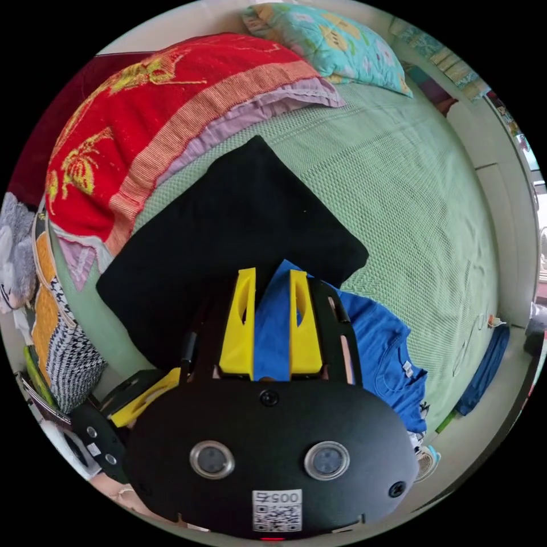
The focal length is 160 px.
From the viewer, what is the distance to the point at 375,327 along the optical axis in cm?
18.7

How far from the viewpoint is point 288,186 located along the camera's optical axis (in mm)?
163

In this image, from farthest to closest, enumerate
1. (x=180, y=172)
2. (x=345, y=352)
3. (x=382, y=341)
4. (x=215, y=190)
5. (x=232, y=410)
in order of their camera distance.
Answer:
(x=382, y=341), (x=180, y=172), (x=215, y=190), (x=345, y=352), (x=232, y=410)

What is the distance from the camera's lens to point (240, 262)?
0.531 feet

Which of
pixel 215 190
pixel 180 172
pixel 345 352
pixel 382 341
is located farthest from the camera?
pixel 382 341

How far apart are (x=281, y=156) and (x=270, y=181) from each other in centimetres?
6.2

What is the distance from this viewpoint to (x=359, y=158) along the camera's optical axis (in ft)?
0.625

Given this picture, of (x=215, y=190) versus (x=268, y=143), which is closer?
(x=215, y=190)

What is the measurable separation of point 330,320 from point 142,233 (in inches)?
7.56

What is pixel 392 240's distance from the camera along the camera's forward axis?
201 millimetres

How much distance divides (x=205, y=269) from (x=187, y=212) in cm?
6.2

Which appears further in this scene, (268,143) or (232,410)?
(268,143)

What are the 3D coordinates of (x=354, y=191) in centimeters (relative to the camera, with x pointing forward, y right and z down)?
(19.3, 11.4, -12.2)

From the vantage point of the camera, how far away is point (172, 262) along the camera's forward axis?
148 millimetres

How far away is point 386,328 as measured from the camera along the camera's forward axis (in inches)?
7.54

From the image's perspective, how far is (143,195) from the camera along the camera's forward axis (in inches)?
5.99

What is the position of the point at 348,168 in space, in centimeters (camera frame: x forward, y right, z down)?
(19.0, 11.0, -16.1)

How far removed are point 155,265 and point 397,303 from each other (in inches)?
13.05

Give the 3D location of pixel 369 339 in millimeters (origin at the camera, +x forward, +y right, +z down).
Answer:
(192, 133, 88)

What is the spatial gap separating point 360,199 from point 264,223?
149 millimetres

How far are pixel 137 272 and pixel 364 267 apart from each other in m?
0.280

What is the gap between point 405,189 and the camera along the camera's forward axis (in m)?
0.201

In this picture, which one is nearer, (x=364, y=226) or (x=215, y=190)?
(x=215, y=190)
